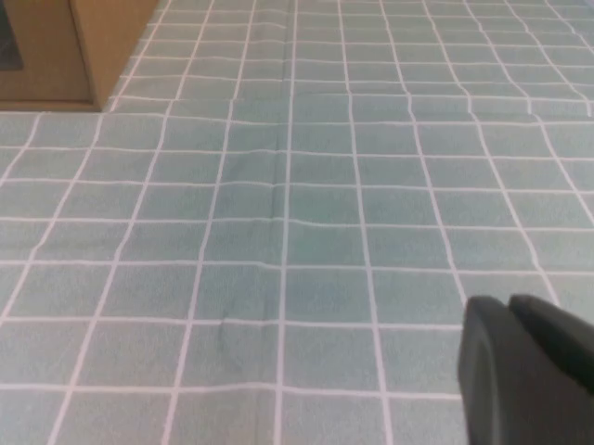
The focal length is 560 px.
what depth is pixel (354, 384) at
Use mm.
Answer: Approximately 260 mm
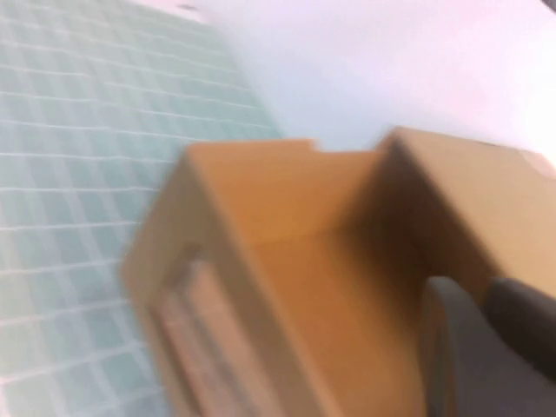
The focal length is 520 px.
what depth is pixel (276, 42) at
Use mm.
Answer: Approximately 883 mm
